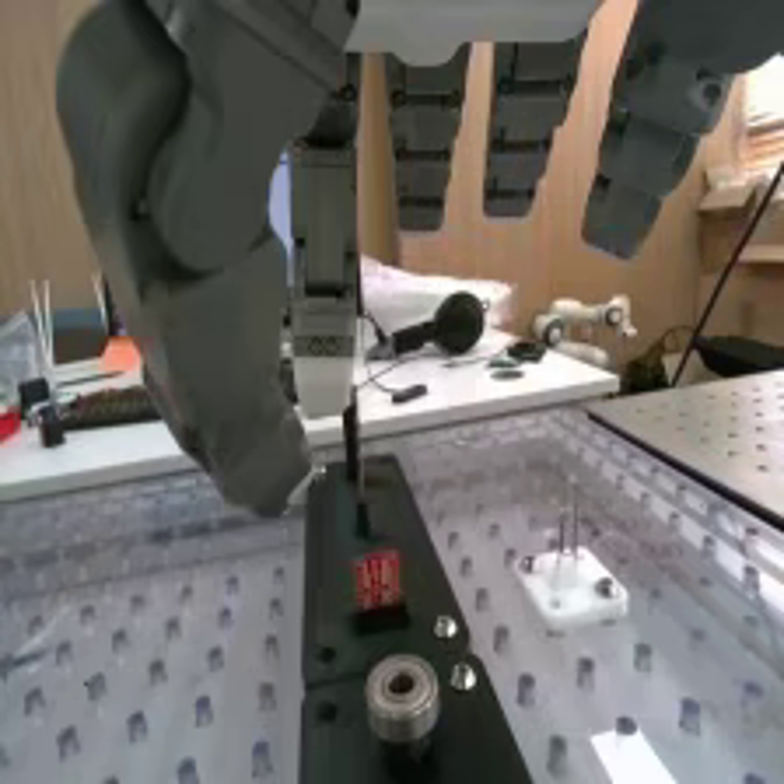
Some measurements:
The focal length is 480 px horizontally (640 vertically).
<question>Give me the direct distance from the red block seen at (379, 582) to the bearing seen at (404, 701). Roughly is fine.</question>
<answer>About 0.06m.</answer>
<question>Is the bearing seen at (404, 701)'s width bigger than 0.011m? (Y/N)</question>
<answer>Y</answer>
<question>How far does the camera sit from the red block seen at (379, 582)? Roughly is fine.</question>
<answer>The camera is 0.21m from the red block seen at (379, 582).</answer>
